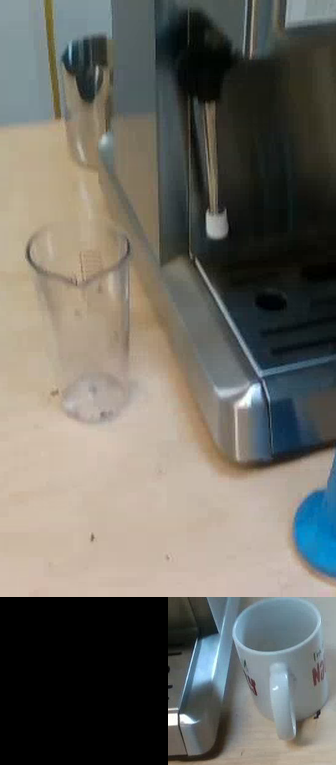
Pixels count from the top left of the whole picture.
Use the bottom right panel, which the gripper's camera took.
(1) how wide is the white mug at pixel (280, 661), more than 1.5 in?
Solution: Yep
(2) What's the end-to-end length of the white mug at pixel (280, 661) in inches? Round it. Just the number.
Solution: 5
